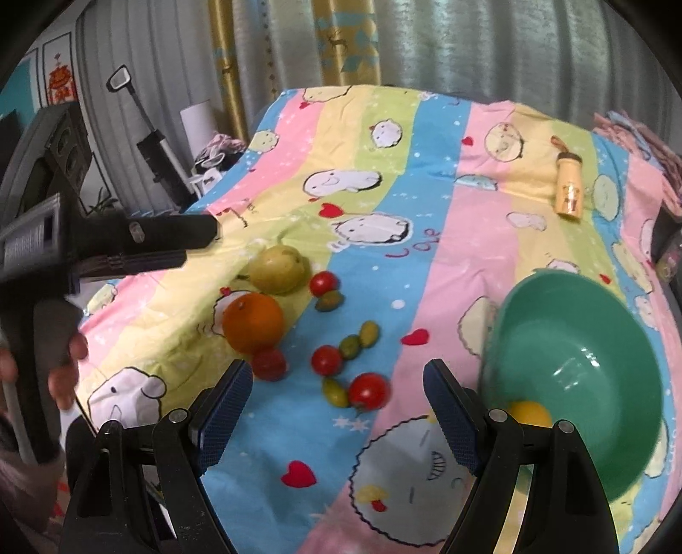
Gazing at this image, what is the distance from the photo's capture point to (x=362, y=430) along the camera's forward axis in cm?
19.2

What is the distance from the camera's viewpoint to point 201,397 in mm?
80

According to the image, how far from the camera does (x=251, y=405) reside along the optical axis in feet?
0.707

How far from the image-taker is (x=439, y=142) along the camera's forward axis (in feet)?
1.611

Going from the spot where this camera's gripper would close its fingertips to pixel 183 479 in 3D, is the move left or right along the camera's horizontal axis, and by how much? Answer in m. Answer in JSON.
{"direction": "left", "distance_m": 0.039}

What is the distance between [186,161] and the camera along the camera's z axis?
124.6 cm

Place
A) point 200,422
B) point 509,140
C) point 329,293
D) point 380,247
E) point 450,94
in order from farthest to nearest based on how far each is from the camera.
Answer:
point 450,94 → point 509,140 → point 380,247 → point 329,293 → point 200,422

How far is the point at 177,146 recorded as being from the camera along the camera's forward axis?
118.3cm

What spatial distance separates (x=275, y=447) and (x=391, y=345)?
0.141 metres

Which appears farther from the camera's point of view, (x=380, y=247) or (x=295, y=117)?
(x=295, y=117)

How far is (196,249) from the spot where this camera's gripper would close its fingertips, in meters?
0.087

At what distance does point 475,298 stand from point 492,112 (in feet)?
1.584

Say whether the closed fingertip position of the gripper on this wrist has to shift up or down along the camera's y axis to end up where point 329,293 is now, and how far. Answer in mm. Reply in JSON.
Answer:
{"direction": "up", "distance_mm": 35}

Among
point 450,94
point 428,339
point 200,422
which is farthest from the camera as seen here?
point 450,94

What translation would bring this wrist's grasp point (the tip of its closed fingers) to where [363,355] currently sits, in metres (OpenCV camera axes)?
(0.022, 0.024, 0.114)

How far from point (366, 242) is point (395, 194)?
18.7cm

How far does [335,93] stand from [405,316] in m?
0.633

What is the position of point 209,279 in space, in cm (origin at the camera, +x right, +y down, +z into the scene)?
(-17.2, -1.6, 32.2)

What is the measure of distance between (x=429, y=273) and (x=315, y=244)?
0.480 feet

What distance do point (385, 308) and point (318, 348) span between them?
3.58 inches

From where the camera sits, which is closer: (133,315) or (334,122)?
(133,315)

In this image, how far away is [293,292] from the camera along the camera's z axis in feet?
1.046

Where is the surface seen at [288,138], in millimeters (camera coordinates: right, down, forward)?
(-135, -411, 611)

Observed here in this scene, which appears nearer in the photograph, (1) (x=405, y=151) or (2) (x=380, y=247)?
(2) (x=380, y=247)

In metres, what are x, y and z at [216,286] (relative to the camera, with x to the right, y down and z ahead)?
(-0.151, -0.007, 0.300)

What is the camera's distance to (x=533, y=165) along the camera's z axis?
40.5 centimetres

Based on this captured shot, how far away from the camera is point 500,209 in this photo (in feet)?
1.298
